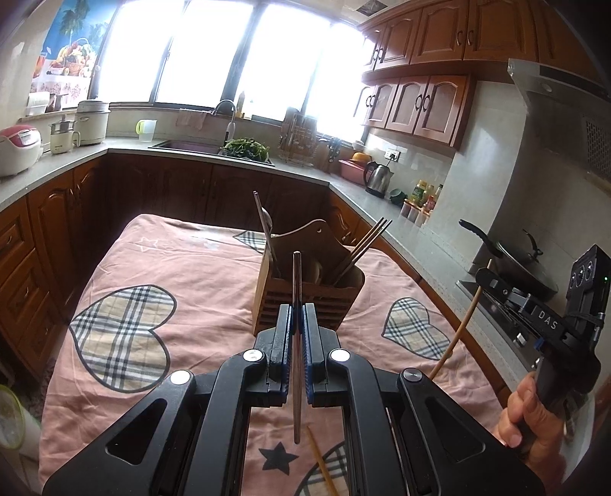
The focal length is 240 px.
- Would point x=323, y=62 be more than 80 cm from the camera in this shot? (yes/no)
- Yes.
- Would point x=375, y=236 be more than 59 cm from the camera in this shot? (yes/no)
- No.
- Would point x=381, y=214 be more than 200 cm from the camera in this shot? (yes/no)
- No.
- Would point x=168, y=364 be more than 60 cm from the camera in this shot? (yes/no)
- No.
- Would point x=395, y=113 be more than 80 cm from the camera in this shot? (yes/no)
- Yes.
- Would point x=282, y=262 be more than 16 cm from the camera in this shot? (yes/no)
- Yes.
